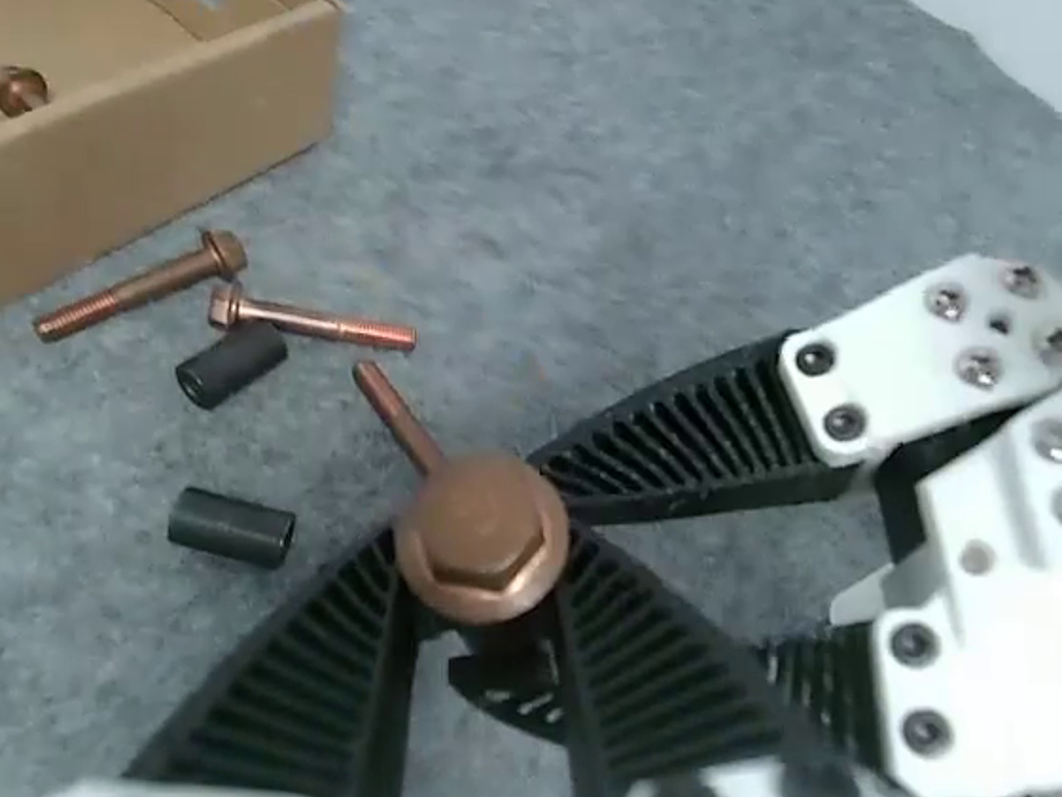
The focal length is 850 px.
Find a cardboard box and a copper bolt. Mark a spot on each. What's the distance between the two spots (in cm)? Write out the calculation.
Cardboard box: at (184, 95), depth: about 29.7 cm
Copper bolt: at (233, 307), depth: about 30.4 cm
Offset across the image: about 7.4 cm
Depth offset = 30.4 - 29.7 = 0.7 cm
Distance = sqrt(offset across the image^2 + depth offset^2) = sqrt(7.4^2 + 0.7^2) = 7.4 cm
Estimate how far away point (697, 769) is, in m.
0.081
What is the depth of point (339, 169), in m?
0.377
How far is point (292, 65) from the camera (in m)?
0.332
